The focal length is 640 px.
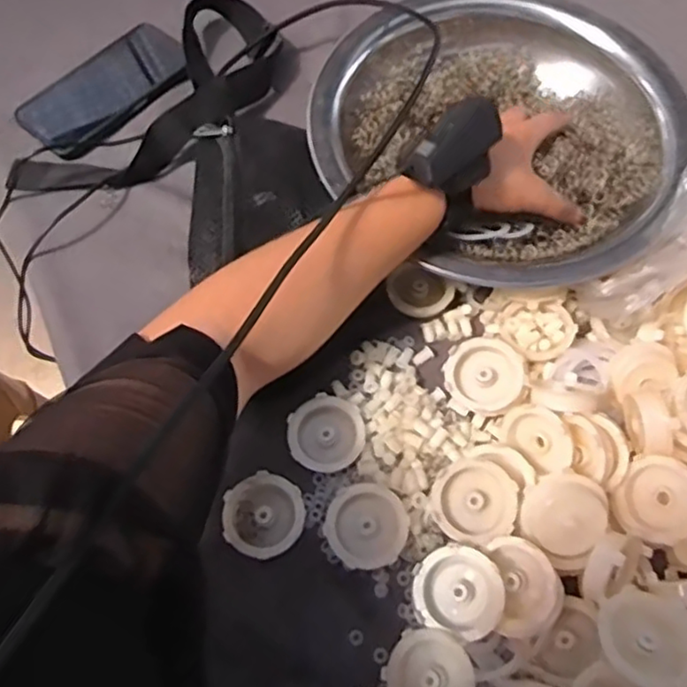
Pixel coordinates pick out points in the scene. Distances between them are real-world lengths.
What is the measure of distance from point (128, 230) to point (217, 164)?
0.114 metres

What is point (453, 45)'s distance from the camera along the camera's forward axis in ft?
1.908

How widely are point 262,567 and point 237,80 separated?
41.9cm

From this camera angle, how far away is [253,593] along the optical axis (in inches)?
16.87

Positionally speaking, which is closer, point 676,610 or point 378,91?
point 676,610

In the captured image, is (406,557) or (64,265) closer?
(406,557)

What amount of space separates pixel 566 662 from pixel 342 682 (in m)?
0.141

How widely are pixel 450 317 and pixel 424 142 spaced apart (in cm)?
15.8

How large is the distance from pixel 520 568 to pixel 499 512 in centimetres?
3.6

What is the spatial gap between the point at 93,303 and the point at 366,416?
0.248 metres

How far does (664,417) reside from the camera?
0.408 metres

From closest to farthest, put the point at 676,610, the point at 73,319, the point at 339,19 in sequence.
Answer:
the point at 676,610, the point at 73,319, the point at 339,19

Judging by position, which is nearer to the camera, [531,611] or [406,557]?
[531,611]

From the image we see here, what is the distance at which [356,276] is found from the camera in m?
0.413

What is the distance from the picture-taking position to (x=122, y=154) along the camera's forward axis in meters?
0.593

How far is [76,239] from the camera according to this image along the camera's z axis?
0.544 m

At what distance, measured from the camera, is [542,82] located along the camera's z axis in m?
0.580

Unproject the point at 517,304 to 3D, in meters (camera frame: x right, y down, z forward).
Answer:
(0.135, -0.030, 0.498)

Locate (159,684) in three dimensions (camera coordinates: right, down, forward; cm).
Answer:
(-11.7, 21.8, 40.7)

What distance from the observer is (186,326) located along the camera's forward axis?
0.359 meters

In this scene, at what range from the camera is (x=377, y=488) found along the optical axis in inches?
17.12

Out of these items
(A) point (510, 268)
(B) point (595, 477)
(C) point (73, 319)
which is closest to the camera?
(B) point (595, 477)

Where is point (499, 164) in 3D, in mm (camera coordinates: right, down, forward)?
(108, -124, 446)
